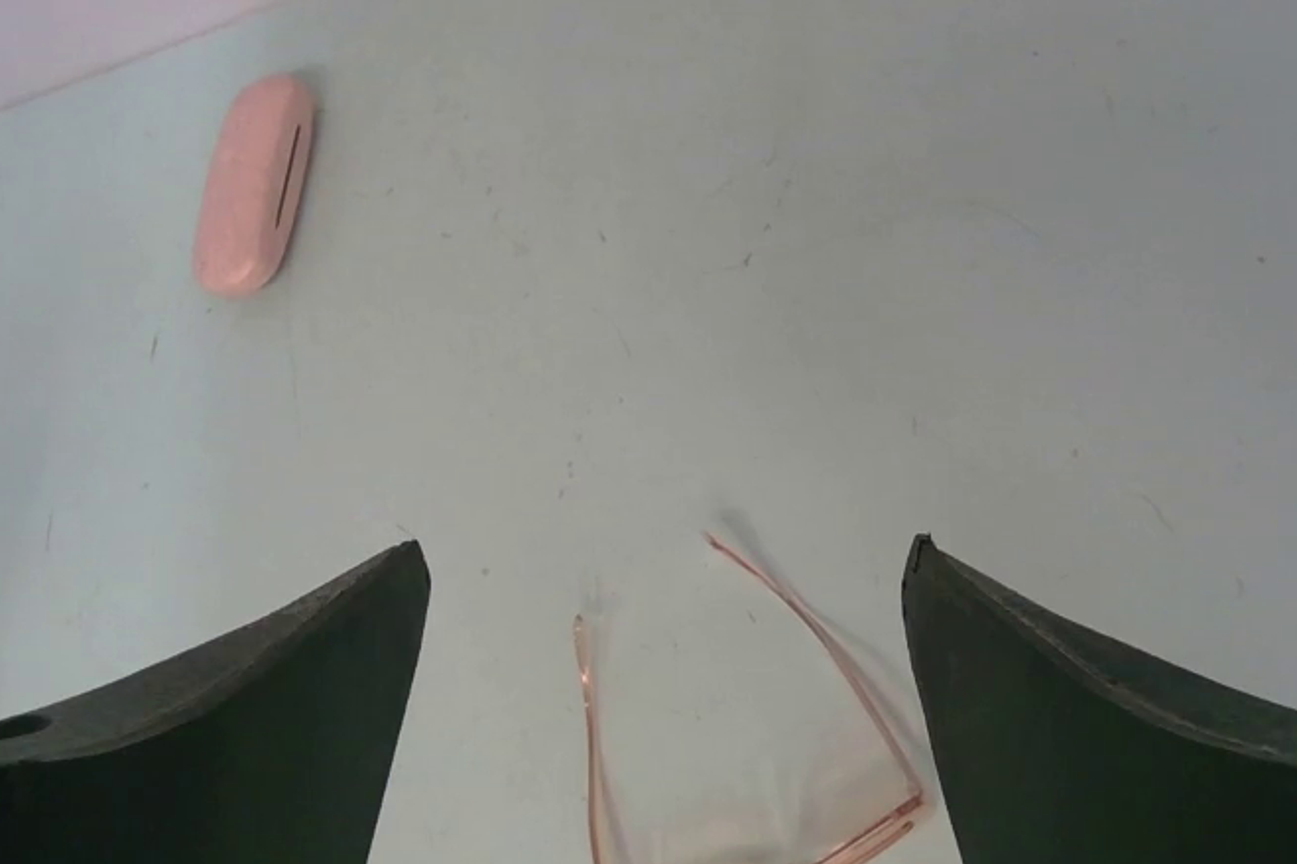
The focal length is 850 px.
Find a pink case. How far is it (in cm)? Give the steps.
Position in the image: (260, 158)
Endpoints: (210, 173), (299, 196)
Size in the image = √((299 - 210)² + (196 - 173)²) = 92 px
Real size ≈ 5.9 cm
Depth = focal length × real size / size in the image = 850 × 5.9 / 92 = 54.5 cm
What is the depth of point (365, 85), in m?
0.578
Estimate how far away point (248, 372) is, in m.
0.541
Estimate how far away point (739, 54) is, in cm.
48.3
